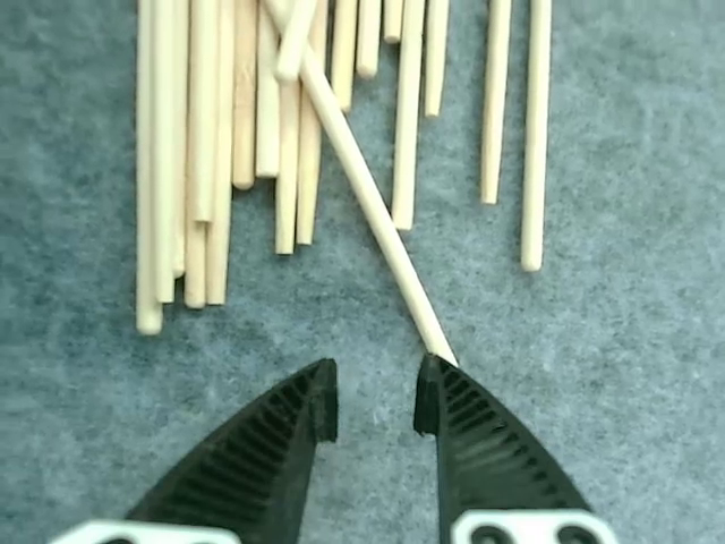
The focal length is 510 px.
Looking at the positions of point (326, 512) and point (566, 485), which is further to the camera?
point (326, 512)

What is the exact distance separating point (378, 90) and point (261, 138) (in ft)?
0.13

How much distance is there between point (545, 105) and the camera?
0.524ft

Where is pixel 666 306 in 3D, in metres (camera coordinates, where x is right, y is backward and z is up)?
(0.094, -0.164, -0.011)

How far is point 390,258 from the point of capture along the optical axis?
0.15 m

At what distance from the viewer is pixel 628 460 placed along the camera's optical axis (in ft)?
0.52

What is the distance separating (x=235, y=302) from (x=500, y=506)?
92 mm

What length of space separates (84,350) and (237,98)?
0.269 ft

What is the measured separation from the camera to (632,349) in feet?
0.53

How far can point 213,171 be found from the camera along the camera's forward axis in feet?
0.47

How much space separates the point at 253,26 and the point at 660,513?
7.56 inches

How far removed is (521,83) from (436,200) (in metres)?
0.05

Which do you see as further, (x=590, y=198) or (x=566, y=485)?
(x=590, y=198)

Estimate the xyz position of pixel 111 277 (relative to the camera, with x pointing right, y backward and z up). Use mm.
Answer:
(-72, -142, -1)

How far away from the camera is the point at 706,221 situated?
0.550 feet

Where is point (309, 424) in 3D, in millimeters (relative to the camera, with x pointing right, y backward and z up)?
(-13, -109, -32)

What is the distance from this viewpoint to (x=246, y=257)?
148 millimetres

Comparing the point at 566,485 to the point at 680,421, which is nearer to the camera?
the point at 566,485

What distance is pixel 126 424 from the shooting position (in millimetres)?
140

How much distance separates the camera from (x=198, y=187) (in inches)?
5.48

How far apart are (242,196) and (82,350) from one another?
61 millimetres
